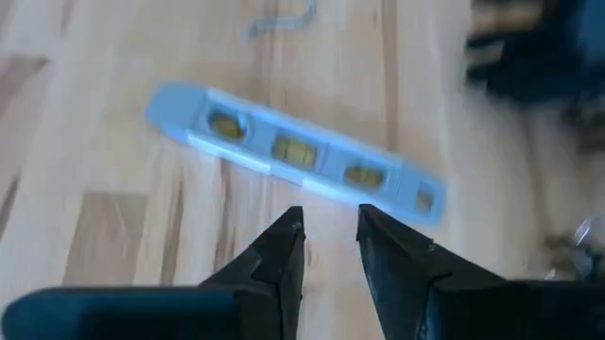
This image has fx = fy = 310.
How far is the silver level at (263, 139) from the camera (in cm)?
22.9
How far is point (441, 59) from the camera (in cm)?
27.0
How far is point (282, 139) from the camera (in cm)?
22.6
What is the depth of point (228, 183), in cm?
22.4
